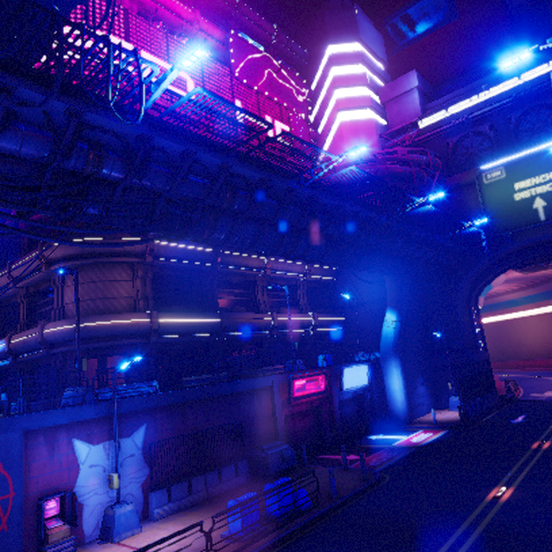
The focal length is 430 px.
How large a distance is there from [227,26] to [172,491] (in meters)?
36.4

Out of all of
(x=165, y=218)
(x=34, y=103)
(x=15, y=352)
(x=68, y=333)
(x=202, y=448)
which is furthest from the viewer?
(x=15, y=352)

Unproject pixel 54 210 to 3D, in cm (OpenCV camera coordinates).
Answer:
(-607, -183, 1246)

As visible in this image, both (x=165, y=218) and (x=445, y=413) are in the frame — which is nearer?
(x=165, y=218)

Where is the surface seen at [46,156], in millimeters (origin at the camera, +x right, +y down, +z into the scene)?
(-5524, -2918, 10932)

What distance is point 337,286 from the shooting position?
40.6 meters

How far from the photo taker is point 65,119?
11747 mm

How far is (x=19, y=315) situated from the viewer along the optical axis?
3063cm

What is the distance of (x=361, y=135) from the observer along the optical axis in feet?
136

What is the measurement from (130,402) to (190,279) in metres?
12.6

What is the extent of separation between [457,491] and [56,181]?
16957 millimetres

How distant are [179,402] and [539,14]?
48.3 meters

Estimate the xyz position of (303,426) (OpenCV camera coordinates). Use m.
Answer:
(1.76, 9.04, 26.00)

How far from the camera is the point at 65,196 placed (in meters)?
12.6

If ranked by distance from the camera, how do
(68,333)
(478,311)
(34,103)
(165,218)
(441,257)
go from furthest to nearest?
(478,311) → (441,257) → (68,333) → (165,218) → (34,103)

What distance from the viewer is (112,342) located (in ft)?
78.9

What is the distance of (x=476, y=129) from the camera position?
3636 centimetres

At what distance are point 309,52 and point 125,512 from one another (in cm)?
4418

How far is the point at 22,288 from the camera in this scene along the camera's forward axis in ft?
95.6

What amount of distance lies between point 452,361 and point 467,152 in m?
18.3

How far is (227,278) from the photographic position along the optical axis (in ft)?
104

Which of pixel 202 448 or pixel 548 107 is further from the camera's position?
pixel 548 107

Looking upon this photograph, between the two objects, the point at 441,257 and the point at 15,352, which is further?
the point at 441,257
